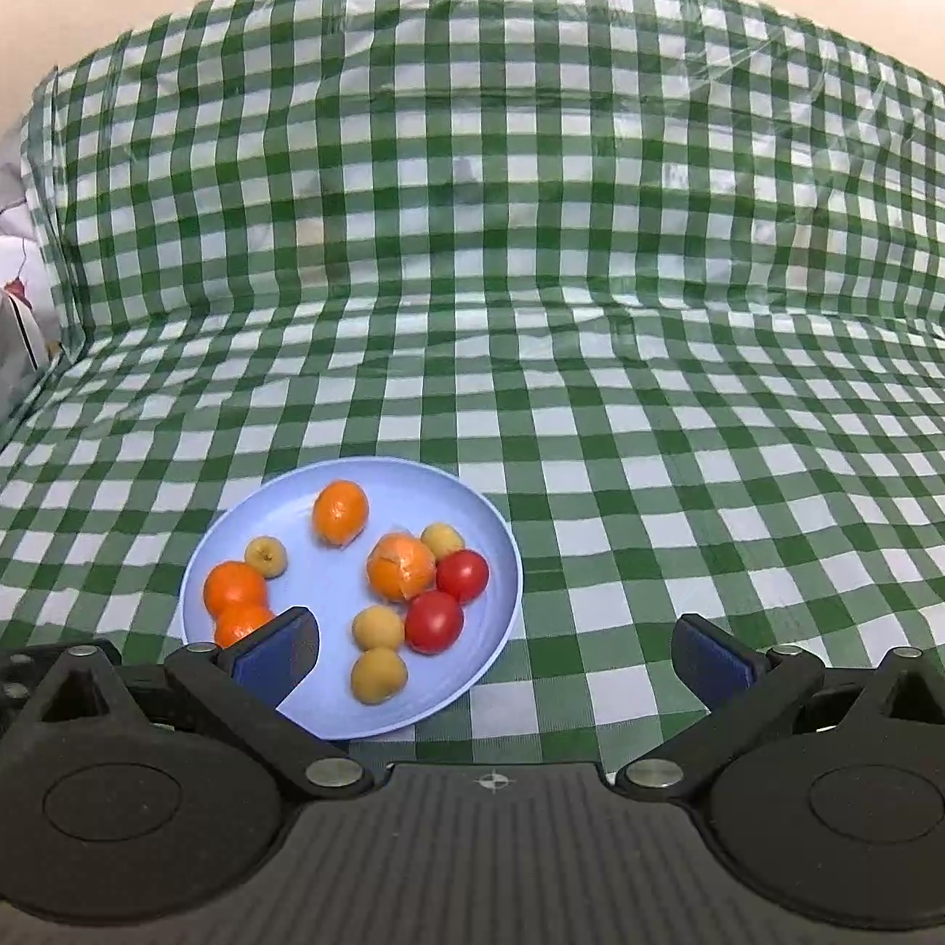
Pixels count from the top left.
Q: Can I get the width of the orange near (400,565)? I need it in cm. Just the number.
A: 3.7
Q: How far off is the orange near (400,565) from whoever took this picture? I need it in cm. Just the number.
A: 28.8
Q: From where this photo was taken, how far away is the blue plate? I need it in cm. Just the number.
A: 36.0
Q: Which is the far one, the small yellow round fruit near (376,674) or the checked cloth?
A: checked cloth
